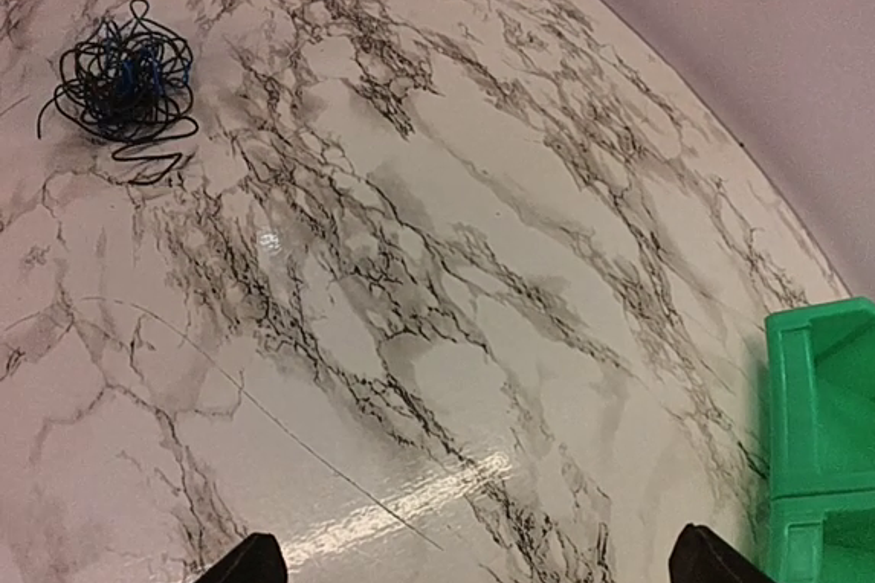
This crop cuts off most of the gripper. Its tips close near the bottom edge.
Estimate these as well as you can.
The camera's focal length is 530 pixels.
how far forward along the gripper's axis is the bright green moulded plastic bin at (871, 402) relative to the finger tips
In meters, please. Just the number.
0.193

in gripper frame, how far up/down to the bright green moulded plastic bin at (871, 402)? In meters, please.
down 0.125

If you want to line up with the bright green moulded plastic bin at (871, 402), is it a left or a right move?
right

